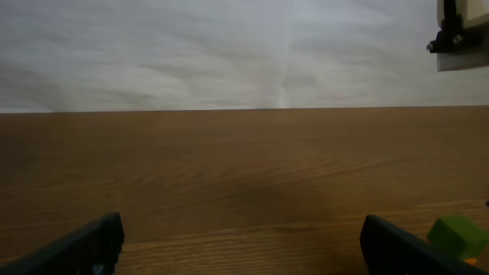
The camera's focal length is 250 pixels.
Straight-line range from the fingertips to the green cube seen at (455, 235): 24.1 cm.
